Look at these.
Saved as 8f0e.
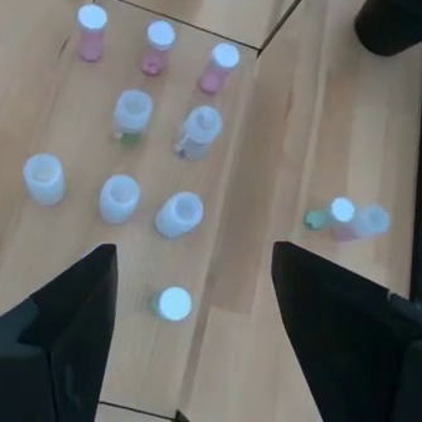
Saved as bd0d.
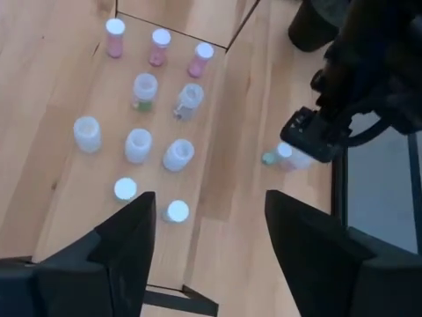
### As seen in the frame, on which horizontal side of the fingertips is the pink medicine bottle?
left

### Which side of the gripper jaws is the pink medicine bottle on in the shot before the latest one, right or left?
left

